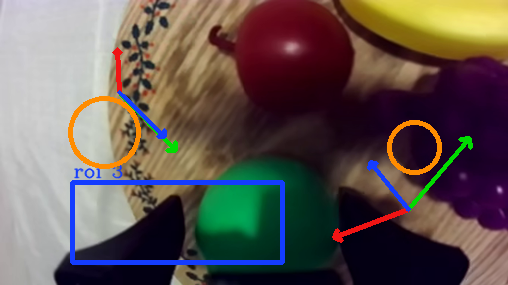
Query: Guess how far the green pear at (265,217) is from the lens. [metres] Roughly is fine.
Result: ~0.11 m.
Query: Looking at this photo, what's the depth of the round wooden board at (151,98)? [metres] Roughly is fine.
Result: ~0.17 m.
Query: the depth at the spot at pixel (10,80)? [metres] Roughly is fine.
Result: ~0.24 m.
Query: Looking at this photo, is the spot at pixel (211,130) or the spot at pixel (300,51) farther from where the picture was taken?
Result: The spot at pixel (211,130).
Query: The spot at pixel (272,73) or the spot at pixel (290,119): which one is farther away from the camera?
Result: The spot at pixel (290,119).
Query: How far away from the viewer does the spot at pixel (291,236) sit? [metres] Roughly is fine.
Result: ~0.10 m.
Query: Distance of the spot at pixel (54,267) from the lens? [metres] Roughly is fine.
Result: ~0.28 m.
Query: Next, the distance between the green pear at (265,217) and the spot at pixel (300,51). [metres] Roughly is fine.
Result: ~0.06 m.
